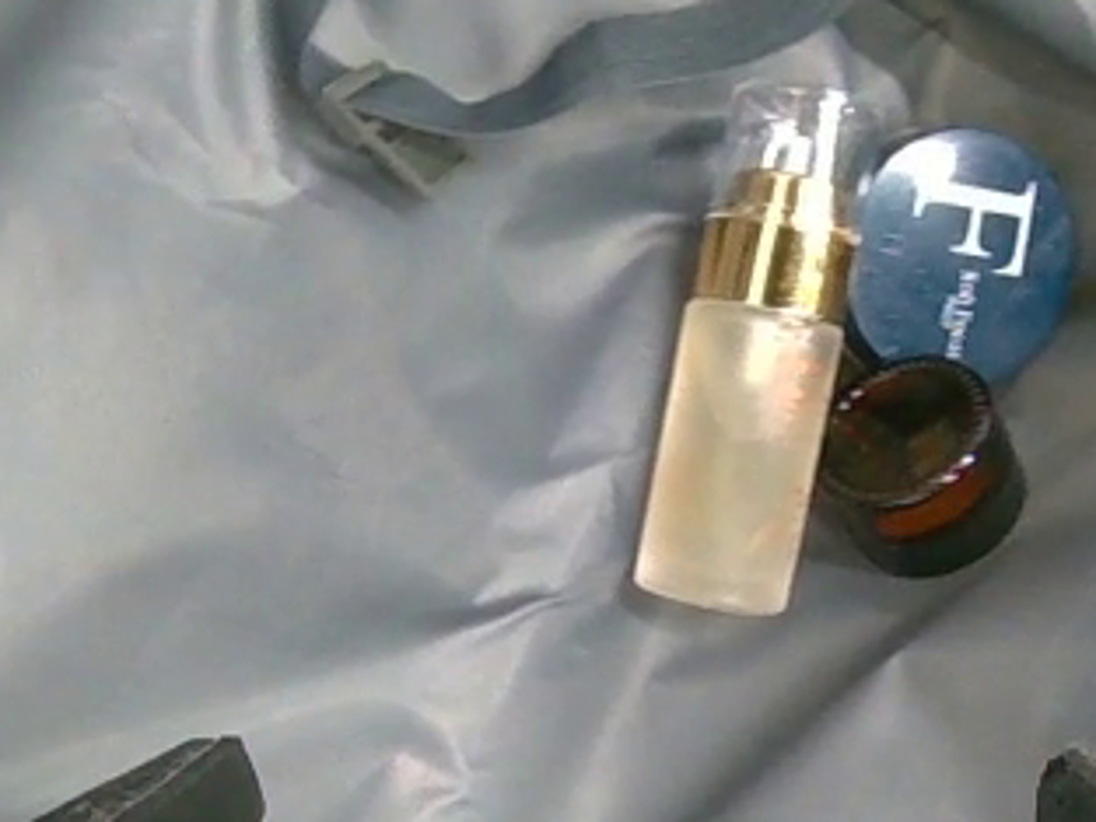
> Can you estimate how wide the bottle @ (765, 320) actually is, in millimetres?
Approximately 36mm.
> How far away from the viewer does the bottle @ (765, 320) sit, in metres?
Approximately 0.308m.
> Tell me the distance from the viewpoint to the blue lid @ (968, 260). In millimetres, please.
Approximately 338mm.
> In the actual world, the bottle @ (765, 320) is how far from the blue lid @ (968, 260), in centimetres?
Approximately 6.4cm.
